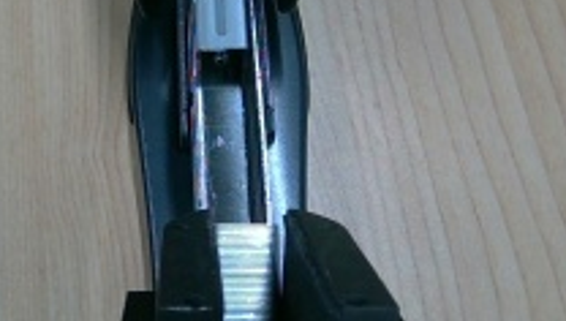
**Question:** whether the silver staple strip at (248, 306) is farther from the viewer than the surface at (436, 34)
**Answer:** No.

